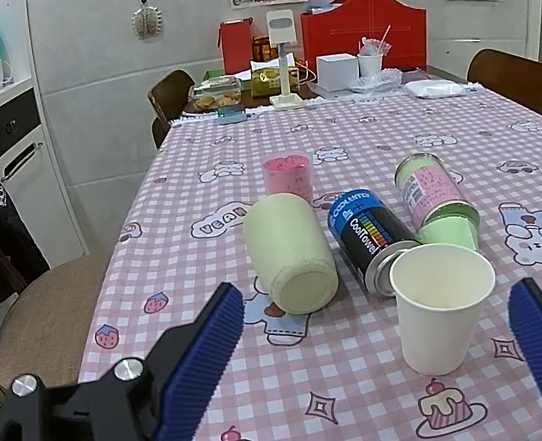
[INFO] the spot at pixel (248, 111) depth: 37.5 inches.
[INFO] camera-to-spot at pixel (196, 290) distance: 16.5 inches.
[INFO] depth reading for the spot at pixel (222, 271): 17.4 inches.
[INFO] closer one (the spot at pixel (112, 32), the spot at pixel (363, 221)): The spot at pixel (363, 221).
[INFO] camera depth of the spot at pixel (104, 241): 67.1 inches.
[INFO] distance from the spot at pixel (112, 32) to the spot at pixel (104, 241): 34.5 inches.
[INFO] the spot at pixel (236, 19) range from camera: 51.4 inches.
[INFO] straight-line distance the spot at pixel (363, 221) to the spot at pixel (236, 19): 46.8 inches.
